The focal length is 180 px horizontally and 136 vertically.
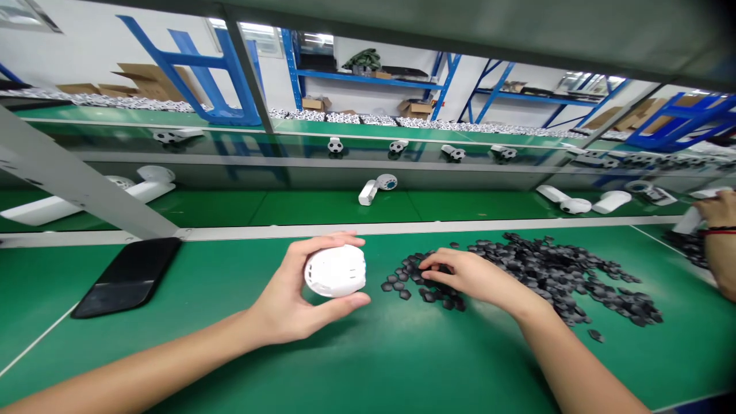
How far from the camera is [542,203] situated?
61.9cm

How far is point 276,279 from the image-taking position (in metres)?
0.166

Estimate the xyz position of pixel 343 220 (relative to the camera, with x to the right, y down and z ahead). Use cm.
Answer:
(-7.5, 4.0, 45.4)

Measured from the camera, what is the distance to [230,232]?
37.6cm

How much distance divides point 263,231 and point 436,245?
384mm

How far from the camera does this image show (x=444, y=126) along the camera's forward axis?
2.136 meters

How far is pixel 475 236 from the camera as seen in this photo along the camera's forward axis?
0.430 meters

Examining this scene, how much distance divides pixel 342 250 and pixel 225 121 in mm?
1175

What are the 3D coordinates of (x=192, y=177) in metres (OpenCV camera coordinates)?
(-0.563, -0.129, 0.554)

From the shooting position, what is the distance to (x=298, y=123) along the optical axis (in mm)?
2331

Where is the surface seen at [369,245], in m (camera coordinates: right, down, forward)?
(-0.008, 0.106, 0.386)

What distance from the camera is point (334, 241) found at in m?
0.173

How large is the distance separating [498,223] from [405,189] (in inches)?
11.44

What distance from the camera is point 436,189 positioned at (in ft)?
1.976

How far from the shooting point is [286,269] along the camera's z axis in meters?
0.161
